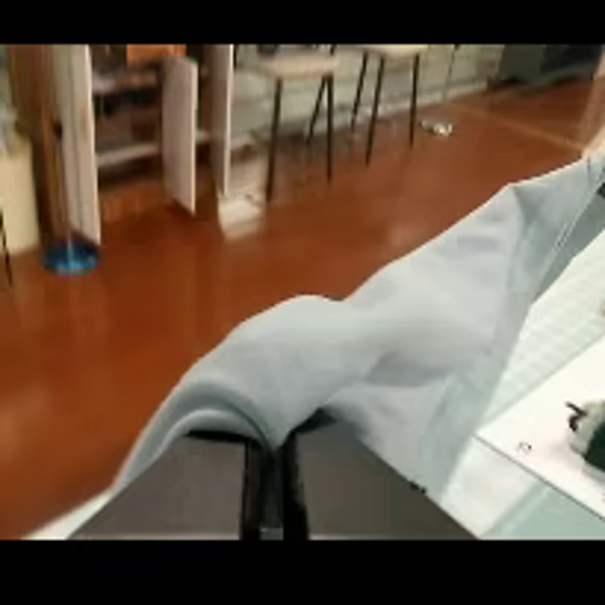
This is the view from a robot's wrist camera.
> Estimate how far from the lens the spot at pixel (x=13, y=172) is. Answer in m.
3.35
> What is the distance between the camera and the spot at pixel (x=562, y=506), in m?
1.02
> Range to the spot at pixel (x=19, y=75), in m?
3.26
> Of the spot at pixel (x=526, y=438) and the spot at pixel (x=13, y=146), which sits deeper in the scene?
spot at pixel (x=13, y=146)
> What distance is the spot at pixel (x=119, y=196) from the camera at, in m?
3.92
> In this photo, does the spot at pixel (x=19, y=104) lie less than 1.5 metres from the point the shot was taken from?
No.
> Please give distance of the spot at pixel (x=13, y=172) from the spot at pixel (x=19, y=75). Answer in m.
0.45
> How far from the spot at pixel (x=562, y=506) is the spot at pixel (x=13, y=146), in m?
3.06
